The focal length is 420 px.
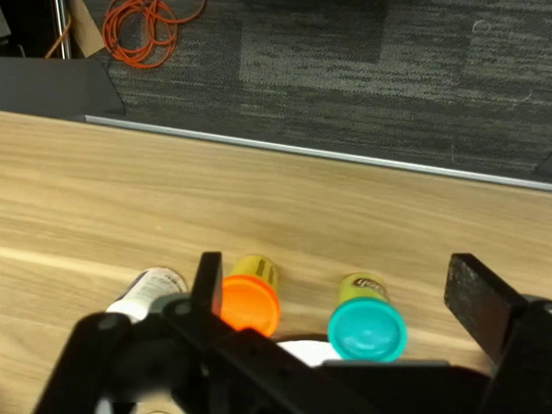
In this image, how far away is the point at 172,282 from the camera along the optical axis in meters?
0.333

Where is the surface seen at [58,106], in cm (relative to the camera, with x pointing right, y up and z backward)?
(-56.3, 26.1, -106.8)

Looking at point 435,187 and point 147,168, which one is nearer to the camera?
point 435,187

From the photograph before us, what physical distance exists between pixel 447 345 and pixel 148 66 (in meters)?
1.288

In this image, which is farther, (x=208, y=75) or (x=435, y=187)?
(x=208, y=75)

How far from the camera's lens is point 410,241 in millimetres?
312

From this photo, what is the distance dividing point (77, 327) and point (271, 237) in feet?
0.746

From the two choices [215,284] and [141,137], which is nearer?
[215,284]

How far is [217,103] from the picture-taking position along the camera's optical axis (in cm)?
136.3

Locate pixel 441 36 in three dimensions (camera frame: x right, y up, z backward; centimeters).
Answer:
(46.4, 48.1, -121.6)

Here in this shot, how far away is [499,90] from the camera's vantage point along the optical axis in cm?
124.2

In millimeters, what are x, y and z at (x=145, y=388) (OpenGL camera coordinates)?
(-35, -49, -111)

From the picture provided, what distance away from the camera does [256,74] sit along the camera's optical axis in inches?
51.85

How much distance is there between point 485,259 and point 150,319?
26.6 centimetres

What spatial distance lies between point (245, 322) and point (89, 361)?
20.6cm

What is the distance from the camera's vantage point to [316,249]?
32.5 cm

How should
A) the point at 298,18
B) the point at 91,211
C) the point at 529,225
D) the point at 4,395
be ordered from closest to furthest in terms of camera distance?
the point at 529,225, the point at 91,211, the point at 4,395, the point at 298,18

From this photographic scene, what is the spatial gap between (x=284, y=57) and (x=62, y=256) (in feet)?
3.532

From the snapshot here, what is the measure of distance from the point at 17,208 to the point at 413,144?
46.50 inches

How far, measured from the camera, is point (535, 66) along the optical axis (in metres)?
1.210

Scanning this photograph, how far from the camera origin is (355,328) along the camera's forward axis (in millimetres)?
284

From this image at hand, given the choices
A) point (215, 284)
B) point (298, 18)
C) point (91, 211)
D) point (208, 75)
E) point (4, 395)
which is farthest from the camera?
point (208, 75)

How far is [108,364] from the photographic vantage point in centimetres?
9.0
